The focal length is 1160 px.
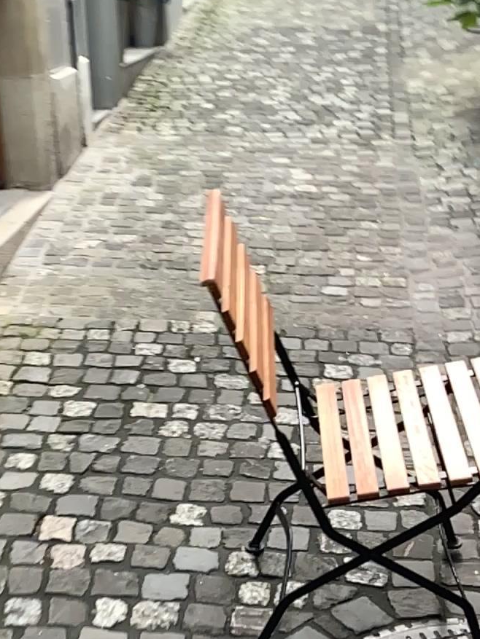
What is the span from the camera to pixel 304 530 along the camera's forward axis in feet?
8.70

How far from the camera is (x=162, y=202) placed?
4.94 m

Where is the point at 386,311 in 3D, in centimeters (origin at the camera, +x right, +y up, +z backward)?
(50, 3, -398)

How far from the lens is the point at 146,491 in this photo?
284 cm

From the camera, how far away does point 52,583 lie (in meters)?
2.49

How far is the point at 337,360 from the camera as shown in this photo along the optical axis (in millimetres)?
3657

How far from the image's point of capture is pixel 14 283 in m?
4.15

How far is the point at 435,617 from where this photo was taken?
2391mm

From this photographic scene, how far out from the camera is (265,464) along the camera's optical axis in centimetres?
297

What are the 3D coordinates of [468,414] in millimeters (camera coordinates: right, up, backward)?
(442, -185, -2255)

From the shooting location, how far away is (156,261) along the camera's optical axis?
171 inches
